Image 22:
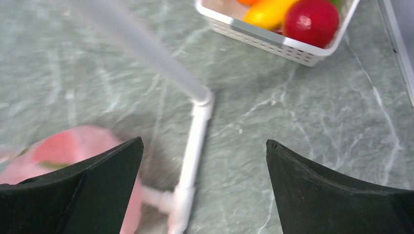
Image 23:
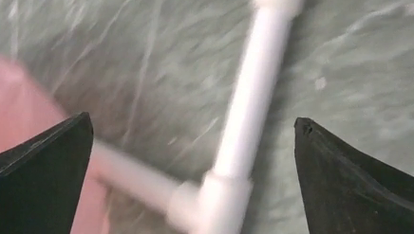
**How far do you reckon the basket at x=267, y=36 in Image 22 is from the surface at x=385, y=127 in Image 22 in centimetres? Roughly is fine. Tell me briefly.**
Close to 23 centimeters.

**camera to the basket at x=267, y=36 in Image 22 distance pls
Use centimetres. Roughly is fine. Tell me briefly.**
Roughly 29 centimeters.

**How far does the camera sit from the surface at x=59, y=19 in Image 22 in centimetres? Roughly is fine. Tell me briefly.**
Approximately 48 centimeters.

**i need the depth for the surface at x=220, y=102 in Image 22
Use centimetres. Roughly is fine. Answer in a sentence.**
It's about 38 centimeters away.

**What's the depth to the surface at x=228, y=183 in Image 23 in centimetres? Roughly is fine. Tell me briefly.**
Approximately 28 centimeters.

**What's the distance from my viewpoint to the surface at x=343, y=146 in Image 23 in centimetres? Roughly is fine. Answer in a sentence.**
It's 11 centimeters away.

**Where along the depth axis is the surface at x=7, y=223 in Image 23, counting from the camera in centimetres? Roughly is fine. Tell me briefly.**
Depth: 9 centimeters.

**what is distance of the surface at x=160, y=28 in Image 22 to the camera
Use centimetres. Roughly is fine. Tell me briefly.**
Maybe 42 centimeters.

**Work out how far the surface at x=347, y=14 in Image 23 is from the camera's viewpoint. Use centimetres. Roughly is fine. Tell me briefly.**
27 centimeters or so.

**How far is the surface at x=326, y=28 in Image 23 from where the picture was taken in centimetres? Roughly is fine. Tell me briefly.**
Somewhere near 28 centimeters.

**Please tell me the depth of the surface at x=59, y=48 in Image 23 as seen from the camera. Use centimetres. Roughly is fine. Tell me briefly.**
42 centimeters from the camera.

